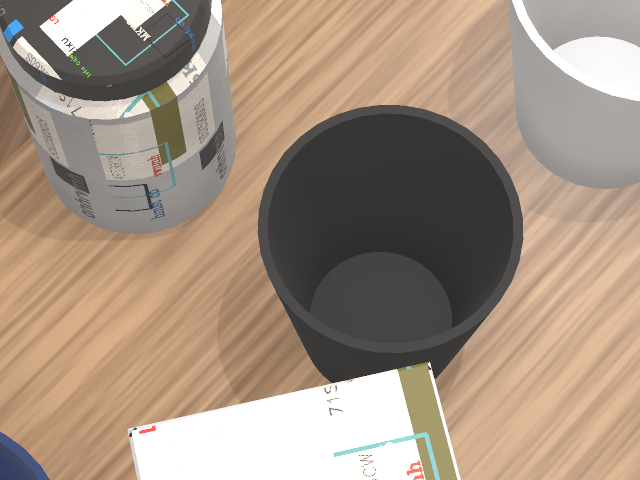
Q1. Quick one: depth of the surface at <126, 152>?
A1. 554 mm.

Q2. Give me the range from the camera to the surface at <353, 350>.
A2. 518 mm.

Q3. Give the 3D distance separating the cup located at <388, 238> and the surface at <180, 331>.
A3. 80 mm.

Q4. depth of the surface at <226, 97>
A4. 582 mm.

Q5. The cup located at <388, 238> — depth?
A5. 612 mm.

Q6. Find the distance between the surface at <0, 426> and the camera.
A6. 603 mm.

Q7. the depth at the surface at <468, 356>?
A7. 612 mm.

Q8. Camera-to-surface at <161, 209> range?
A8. 604 mm.

